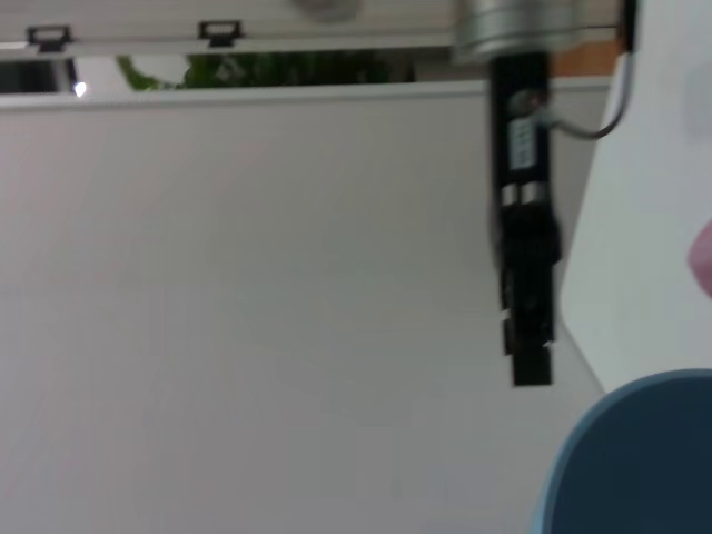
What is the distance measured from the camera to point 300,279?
2.536 ft

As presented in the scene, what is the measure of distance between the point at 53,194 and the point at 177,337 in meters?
0.332

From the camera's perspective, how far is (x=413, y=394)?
2.045 feet

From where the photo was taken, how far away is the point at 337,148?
99.0 centimetres

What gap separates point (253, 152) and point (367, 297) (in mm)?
358

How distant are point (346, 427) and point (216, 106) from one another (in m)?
0.566

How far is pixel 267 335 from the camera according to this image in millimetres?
692

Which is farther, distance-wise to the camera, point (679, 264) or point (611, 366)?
point (611, 366)

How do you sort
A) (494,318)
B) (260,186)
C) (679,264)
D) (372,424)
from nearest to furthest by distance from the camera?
(679,264) → (372,424) → (494,318) → (260,186)

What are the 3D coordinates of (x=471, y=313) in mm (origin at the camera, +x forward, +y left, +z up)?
(724, -131, -46)

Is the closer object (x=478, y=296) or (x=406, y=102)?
(x=478, y=296)

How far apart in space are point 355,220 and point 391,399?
311 mm

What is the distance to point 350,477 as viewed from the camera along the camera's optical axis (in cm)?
54.6

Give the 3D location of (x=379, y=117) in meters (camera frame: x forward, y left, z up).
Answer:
(0.998, -0.046, 0.225)

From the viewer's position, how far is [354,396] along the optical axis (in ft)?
2.034

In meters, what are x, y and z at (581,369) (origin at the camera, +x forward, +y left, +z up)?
(0.652, -0.222, -0.096)

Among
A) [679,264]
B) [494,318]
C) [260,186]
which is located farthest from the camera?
[260,186]

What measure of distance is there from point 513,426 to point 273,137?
23.31 inches

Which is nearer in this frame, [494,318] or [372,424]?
[372,424]

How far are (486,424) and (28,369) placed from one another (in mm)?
429

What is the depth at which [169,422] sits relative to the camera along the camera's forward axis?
1.948ft

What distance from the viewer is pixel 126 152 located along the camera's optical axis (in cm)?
97.8

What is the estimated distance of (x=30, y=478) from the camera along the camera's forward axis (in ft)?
1.787
